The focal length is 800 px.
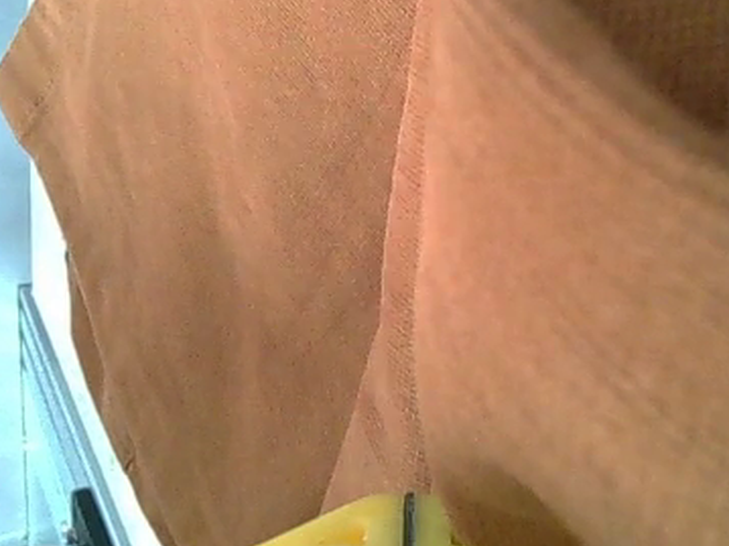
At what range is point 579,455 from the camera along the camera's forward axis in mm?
68

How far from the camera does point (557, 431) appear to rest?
7.0cm

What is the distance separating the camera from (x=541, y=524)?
0.075 meters

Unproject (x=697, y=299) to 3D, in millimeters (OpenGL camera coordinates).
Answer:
(25, -2, -58)

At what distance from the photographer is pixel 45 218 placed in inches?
21.39

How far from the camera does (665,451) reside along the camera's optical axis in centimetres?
6.1

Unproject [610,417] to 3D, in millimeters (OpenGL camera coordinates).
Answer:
(20, -12, -65)

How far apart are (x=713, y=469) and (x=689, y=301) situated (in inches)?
0.49

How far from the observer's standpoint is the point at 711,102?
0.220 feet

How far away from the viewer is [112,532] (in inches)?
18.56

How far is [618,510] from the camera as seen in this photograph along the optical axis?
6.5cm

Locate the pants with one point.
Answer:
[246,106]
